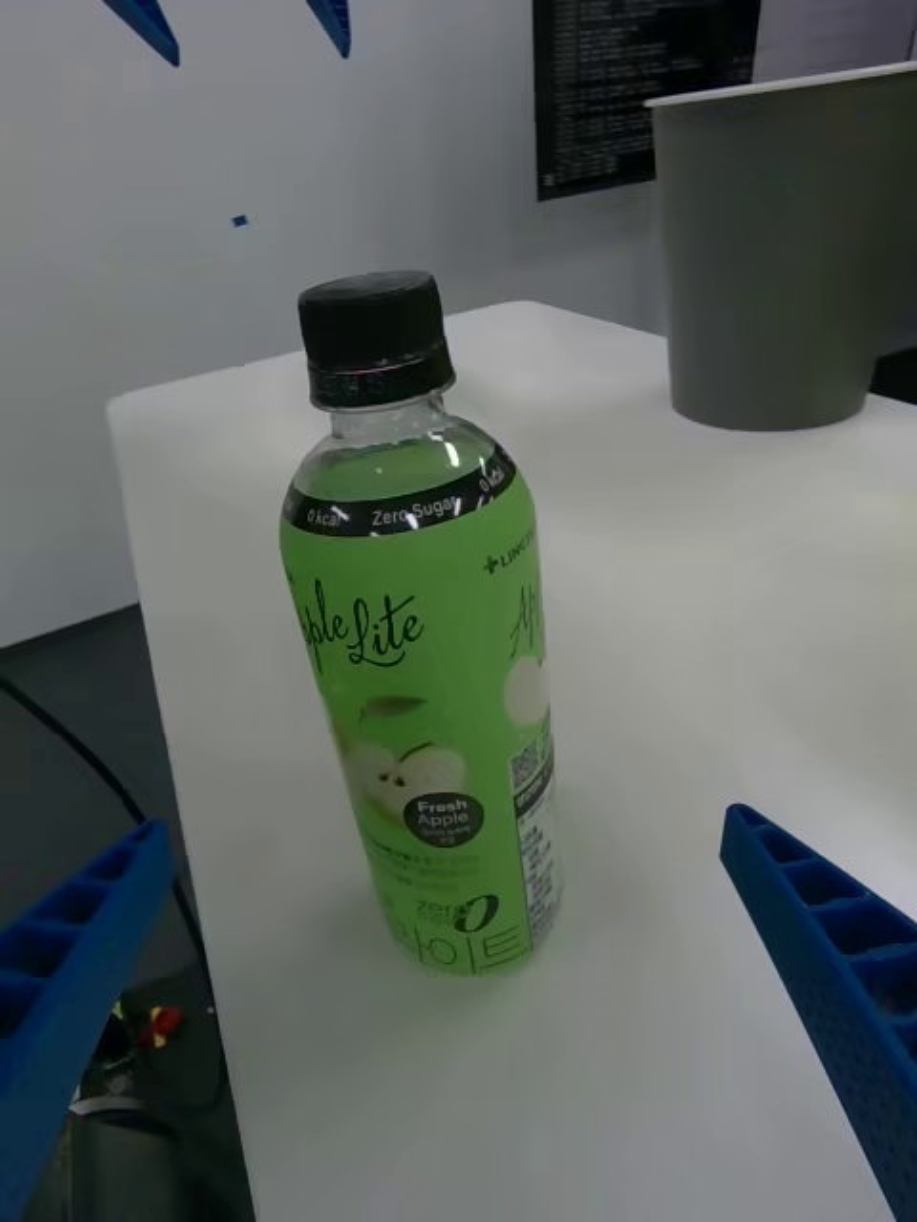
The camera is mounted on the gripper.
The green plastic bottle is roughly 2.3 inches across.
